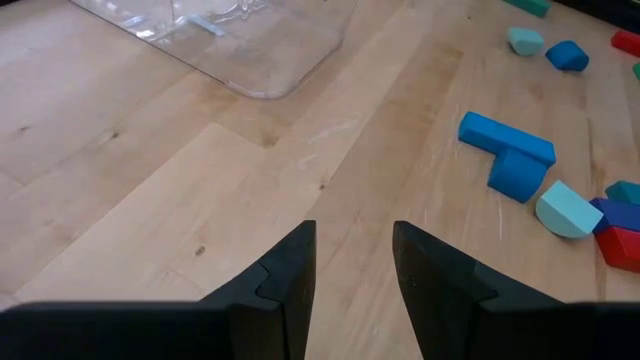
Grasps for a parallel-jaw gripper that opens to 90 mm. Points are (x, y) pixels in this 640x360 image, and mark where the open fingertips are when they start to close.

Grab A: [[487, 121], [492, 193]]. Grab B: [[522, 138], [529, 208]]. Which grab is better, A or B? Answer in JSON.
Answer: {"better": "A", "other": "blocked"}

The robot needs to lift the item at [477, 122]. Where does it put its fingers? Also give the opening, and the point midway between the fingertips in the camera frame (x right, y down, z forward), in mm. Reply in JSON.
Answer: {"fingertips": [[472, 150], [557, 176]], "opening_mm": 72, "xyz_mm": [154, -16, 257]}

